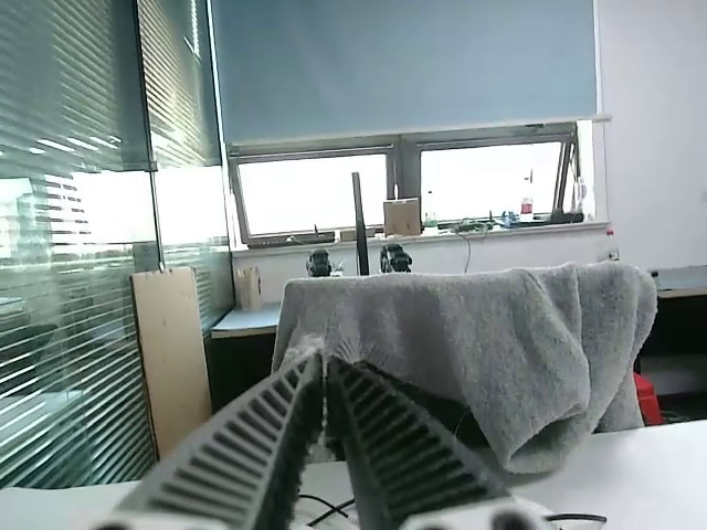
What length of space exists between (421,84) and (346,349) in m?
1.858

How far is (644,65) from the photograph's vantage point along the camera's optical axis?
225.8cm

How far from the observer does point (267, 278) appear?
2186 millimetres

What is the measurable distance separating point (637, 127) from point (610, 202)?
0.357m

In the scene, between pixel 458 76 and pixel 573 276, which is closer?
pixel 573 276

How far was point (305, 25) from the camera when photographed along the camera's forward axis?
2.151 meters

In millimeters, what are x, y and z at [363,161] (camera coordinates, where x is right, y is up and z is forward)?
(88, 456, 2299)

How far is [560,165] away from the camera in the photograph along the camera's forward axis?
7.773 feet

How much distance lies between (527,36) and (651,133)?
72.4 cm

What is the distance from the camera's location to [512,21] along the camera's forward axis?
86.66 inches

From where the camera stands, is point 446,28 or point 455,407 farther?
point 446,28

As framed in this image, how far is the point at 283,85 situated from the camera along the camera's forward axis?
2.171 metres

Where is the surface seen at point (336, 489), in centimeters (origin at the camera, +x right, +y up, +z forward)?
(-1.0, -27.2, 59.6)

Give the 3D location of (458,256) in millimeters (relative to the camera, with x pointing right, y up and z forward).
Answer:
(536, 19, 2347)

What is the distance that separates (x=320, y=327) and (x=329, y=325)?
1.2 centimetres

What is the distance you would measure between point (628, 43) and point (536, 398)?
2.279m

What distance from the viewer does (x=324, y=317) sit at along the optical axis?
0.627 meters

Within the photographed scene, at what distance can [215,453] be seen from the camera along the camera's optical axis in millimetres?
93

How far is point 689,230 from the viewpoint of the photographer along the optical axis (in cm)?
234.7

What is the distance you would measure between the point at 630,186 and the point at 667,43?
25.71 inches

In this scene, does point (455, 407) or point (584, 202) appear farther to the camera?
point (584, 202)
